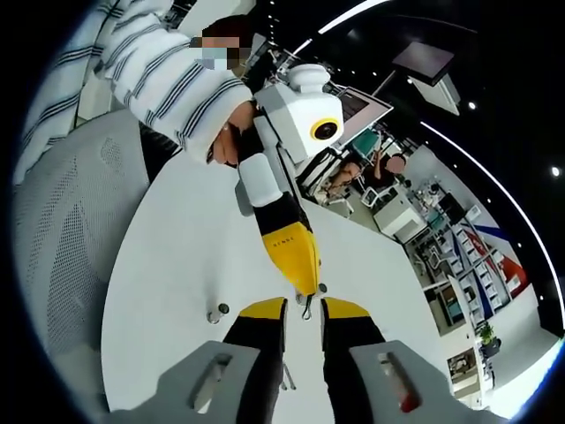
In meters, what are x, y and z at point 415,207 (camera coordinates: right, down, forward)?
(2.715, -0.207, 3.564)

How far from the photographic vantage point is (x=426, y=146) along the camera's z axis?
15.230 ft

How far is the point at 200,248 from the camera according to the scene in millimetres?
280

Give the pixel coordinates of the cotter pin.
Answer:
[306, 312]

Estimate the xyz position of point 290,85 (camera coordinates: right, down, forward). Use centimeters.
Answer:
(-0.3, -11.6, 13.6)

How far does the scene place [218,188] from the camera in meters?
0.398

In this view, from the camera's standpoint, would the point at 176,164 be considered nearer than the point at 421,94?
Yes

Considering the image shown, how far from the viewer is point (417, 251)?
3939 millimetres

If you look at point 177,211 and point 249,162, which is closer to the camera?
point 249,162

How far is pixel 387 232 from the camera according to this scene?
3196mm

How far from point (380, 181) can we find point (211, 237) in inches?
94.64

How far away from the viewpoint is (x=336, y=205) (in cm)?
267.5

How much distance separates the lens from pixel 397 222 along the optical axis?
119.14 inches

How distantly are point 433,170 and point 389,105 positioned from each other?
5621 millimetres

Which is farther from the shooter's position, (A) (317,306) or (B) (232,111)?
(A) (317,306)

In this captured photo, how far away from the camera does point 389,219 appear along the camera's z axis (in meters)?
3.039

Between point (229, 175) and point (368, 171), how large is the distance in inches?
88.65

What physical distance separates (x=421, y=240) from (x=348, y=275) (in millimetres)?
4730
